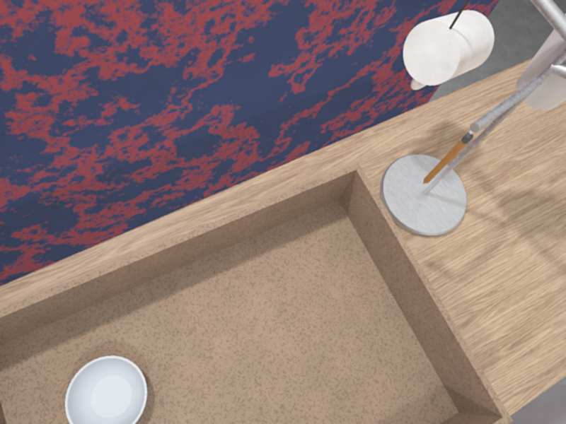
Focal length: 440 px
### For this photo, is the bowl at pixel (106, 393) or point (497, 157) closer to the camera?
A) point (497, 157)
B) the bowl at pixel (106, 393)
B)

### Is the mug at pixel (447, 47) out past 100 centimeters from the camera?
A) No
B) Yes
A)

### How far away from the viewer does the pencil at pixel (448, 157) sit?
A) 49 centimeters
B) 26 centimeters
A)

